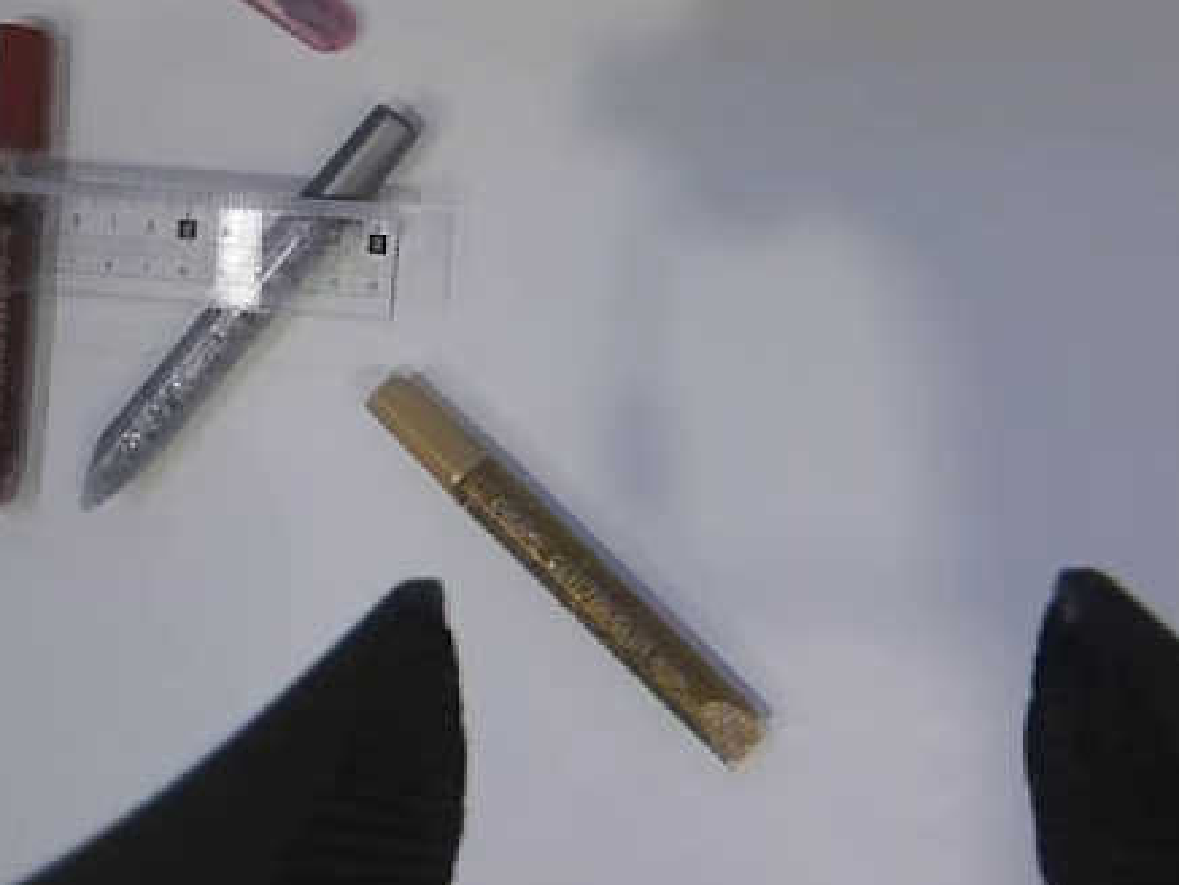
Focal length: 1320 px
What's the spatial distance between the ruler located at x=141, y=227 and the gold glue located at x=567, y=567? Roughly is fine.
14 cm
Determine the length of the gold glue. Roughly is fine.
13 cm
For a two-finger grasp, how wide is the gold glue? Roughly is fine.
2 cm
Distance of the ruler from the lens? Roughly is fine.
34 cm
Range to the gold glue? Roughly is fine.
33 cm
